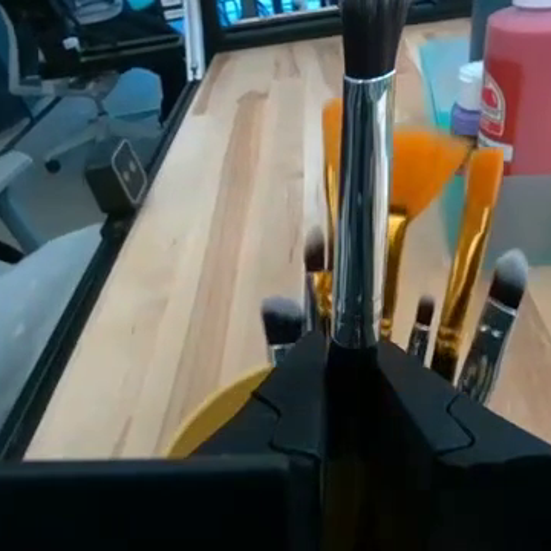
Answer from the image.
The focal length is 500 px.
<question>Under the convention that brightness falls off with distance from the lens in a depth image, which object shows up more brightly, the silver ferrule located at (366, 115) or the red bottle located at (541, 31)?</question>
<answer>the silver ferrule</answer>
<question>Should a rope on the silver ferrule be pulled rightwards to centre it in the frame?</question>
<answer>no</answer>
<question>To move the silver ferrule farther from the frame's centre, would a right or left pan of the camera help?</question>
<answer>left</answer>
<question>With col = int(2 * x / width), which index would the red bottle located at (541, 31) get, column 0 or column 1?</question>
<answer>column 1</answer>
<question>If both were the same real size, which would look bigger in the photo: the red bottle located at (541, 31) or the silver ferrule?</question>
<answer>the silver ferrule</answer>
